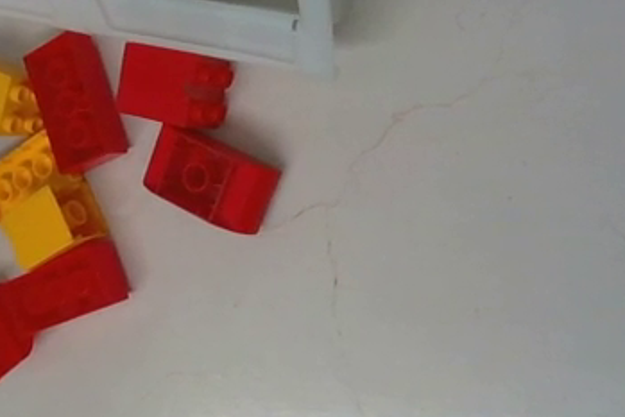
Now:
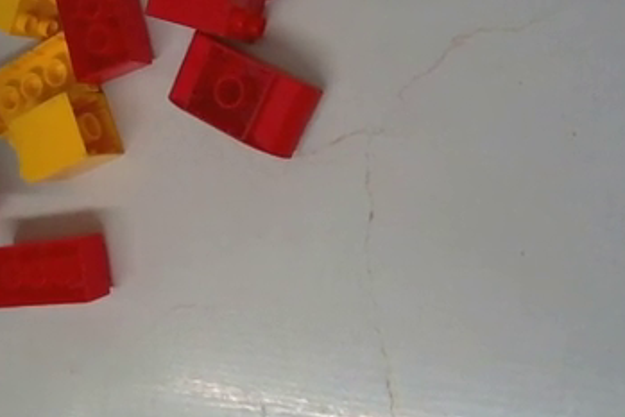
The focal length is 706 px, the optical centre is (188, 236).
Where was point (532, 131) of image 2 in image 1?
[473, 196]
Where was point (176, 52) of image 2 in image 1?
[148, 142]
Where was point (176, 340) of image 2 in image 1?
[169, 406]
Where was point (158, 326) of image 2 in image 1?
[152, 394]
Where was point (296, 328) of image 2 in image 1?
[277, 390]
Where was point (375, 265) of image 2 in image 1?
[343, 327]
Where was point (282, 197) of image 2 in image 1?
[254, 268]
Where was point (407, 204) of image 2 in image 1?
[367, 269]
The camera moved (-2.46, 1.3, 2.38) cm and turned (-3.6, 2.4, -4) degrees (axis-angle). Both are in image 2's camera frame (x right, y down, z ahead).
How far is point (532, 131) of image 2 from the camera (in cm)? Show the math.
Match in image 1: (473, 196)
Lens distortion: small
Without the rotation = (473, 196) rotated by (3.6, -2.4, 4) degrees = (444, 171)
Shift in x = 444 - 532 = -88 px
Pixels from centre = 444 - 188 = 256 px
Depth = (focal length * move right - pixels from centre * move ahead) / shift = (706 * (-2.46) - 256 * 2.38) / (-88) = (-1736.76 - 609.28) / (-88) = -2346.04 / (-88) = 26.7 cm
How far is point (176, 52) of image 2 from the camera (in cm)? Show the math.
Match in image 1: (148, 142)
Lens distortion: small
Without the rotation = (148, 142) rotated by (3.6, -2.4, 4) degrees = (126, 92)
Shift in x = 126 - 176 = -50 px
Pixels from centre = 126 - 188 = -62 px
Depth = (focal length * move right - pixels from centre * move ahead) / shift = (706 * (-2.46) - (-62) * 2.38) / (-50) = (-1736.76 - (-147.56)) / (-50) = -1589.2 / (-50) = 31.8 cm
